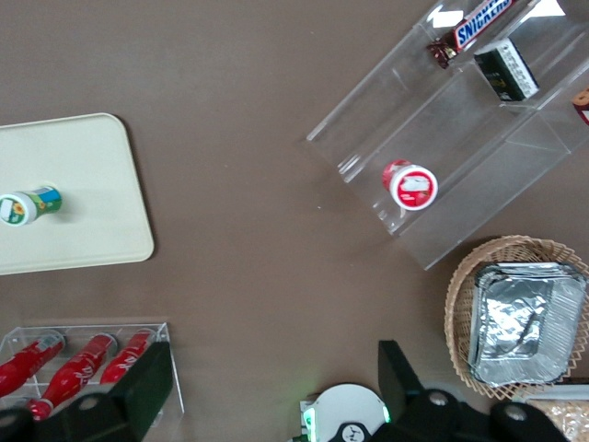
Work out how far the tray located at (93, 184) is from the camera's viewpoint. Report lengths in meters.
Around 0.626 m.
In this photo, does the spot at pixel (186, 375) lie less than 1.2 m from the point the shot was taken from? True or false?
True
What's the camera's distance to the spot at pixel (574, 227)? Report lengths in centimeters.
61.2 cm, roughly.
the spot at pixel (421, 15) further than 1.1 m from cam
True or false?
False
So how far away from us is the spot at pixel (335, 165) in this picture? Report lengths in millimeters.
I'd say 600 mm.
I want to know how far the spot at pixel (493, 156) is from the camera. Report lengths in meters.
0.538 m or so.
